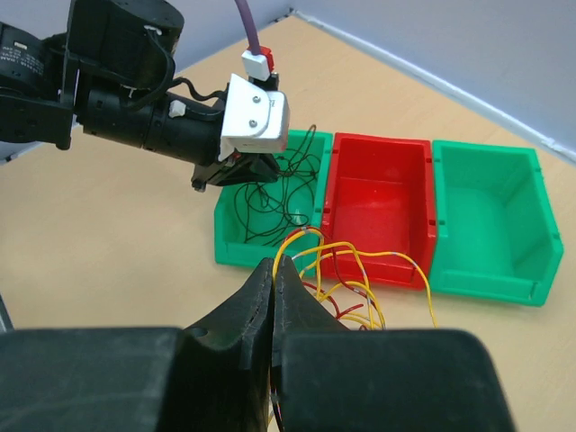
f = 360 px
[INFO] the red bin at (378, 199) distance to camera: 0.489 meters
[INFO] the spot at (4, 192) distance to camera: 0.551 meters
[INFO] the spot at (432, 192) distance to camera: 0.399 meters
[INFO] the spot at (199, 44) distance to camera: 0.742 meters
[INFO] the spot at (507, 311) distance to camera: 0.394 meters
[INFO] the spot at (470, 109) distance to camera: 0.593 meters
